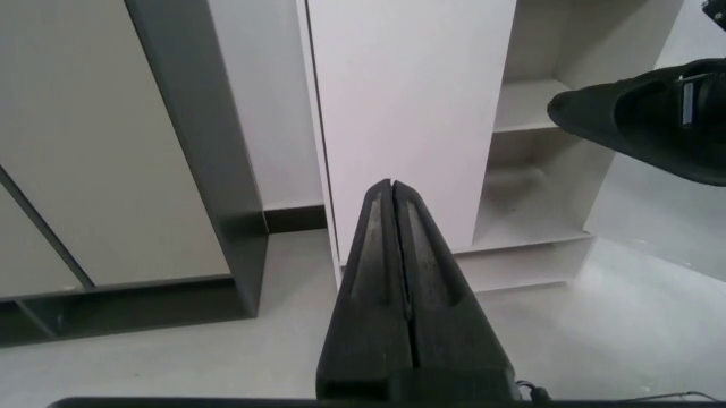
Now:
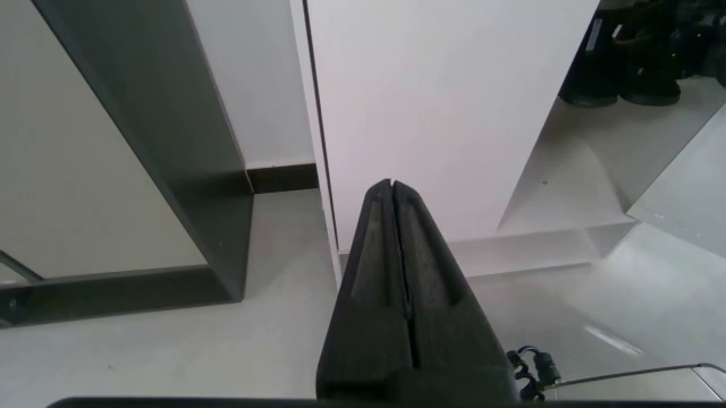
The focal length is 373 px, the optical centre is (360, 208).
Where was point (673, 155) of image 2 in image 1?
[603, 174]
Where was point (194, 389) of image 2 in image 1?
[210, 391]
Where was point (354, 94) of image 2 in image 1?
[347, 123]
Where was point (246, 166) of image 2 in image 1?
[264, 207]
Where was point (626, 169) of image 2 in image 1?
[576, 193]
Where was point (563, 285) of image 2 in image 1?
[541, 301]
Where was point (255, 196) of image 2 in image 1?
[270, 236]
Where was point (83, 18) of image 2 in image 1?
[171, 75]
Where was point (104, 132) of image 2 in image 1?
[171, 151]
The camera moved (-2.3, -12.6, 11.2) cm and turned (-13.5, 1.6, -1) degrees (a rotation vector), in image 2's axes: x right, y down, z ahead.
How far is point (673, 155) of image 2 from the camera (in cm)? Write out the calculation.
Match in image 1: (603, 174)
Lens distortion: small
With the camera's turn undone = (603, 174) rotated by (13.5, -1.6, 1) degrees = (601, 88)
Shift in x = 601 − 673 = -72 px
Pixels from centre = 601 − 360 = 241 px
Depth = (focal length × move right − pixels from centre × move ahead) / shift = (373 × (-2.3) − 241 × 11.2) / (-72) = (-857.9 − 2699.2) / (-72) = -3557.1 / (-72) = 49.4 cm
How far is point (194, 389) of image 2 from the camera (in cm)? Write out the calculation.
Match in image 1: (210, 391)
Lens distortion: small
With the camera's turn undone = (210, 391) rotated by (13.5, -1.6, 1) degrees = (208, 291)
Shift in y = 291 − 389 = -98 px
Pixels from centre = 291 − 208 = 83 px
Depth = (focal length × move down − pixels from centre × move ahead) / shift = (373 × (-12.6) − 83 × 11.2) / (-98) = (-4699.8 − 929.6) / (-98) = -5629.4 / (-98) = 57.4 cm
